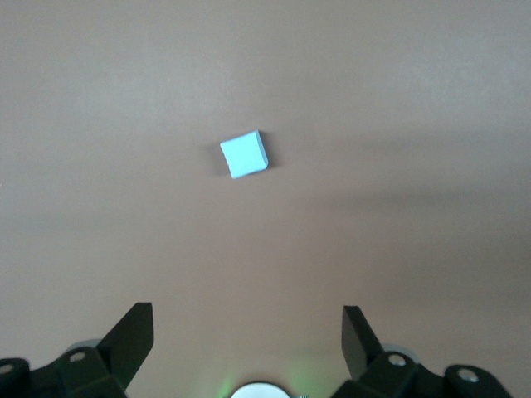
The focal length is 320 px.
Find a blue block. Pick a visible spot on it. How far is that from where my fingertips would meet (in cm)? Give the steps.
Where the fingertips would meet: at (247, 324), depth: about 16.4 cm
Blue block: at (244, 152), depth: about 51.1 cm
Ahead = object depth - fingertip depth = 51.1 - 16.4 = 34.7 cm
Right of the fingertips: about -2.7 cm
Down from the fingertips: about -14.1 cm
Straight-line distance = sqrt(ahead^2 + right^2 + down^2) = sqrt(34.7^2 + (-2.7)^2 + (-14.1)^2) = 37.6 cm
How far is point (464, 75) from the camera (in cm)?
52.7
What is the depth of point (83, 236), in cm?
62.2
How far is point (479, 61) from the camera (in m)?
0.521
